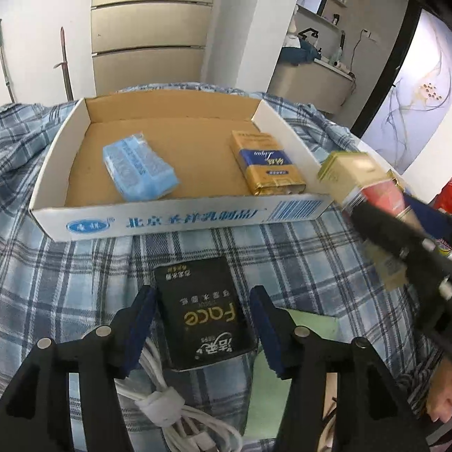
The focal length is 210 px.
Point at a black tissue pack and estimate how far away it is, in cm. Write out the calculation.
Location: (203, 312)
Edges: (161, 320), (240, 303)
Apparent span = √((240 - 161)² + (320 - 303)²) = 81 px
Actual span ≈ 4.5 cm
Distance from the camera = focal length · actual span / apparent span = 210 · 4.5 / 81 = 11.7 cm
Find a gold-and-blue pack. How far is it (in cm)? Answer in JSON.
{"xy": [267, 163], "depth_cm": 19.6}
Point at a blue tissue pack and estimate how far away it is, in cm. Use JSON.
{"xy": [138, 170], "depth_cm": 14.8}
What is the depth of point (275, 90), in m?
1.160
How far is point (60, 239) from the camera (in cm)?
13.3
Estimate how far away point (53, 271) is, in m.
0.130
